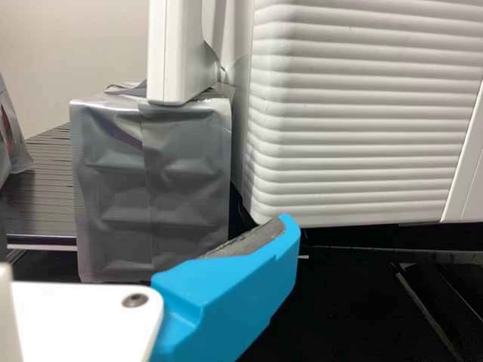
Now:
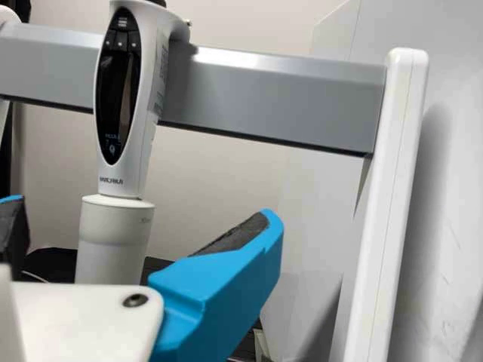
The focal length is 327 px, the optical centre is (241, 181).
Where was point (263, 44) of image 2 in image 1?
out of view
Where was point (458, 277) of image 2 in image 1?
out of view
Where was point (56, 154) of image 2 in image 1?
out of view
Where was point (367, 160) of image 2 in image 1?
out of view
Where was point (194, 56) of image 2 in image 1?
out of view
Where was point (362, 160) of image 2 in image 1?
out of view
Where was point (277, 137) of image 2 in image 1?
out of view
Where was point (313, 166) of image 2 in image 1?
out of view
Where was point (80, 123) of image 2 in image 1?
out of view
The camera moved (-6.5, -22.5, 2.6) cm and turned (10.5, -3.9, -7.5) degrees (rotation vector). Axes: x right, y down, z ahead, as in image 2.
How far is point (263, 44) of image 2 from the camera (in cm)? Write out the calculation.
Same point in image 1: out of view, so can't triangulate
Estimated depth: about 83.8 cm
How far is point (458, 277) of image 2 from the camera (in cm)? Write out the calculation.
Same point in image 1: out of view, so can't triangulate
Estimated depth: about 16.6 cm
